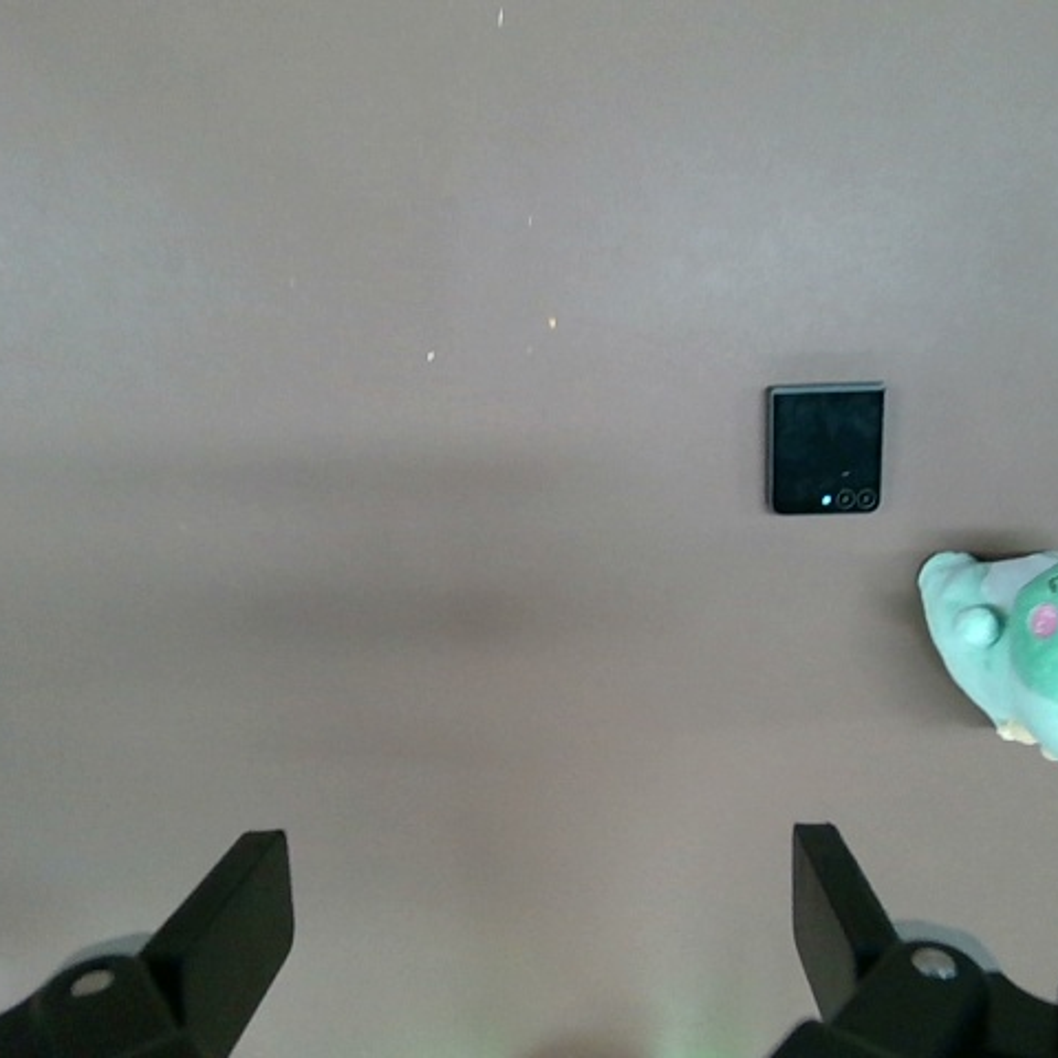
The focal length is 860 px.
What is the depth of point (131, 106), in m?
0.519
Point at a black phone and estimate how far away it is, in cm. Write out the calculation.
Pixel: (825, 428)
Edges: (826, 384), (826, 512)
Span in the image = 512 − 384 = 128 px
Physical span ≈ 8.2 cm
Distance = focal length × physical span ÷ span in the image = 860 × 8.2 ÷ 128 = 55.1 cm
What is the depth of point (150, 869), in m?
0.636
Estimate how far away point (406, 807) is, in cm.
61.7
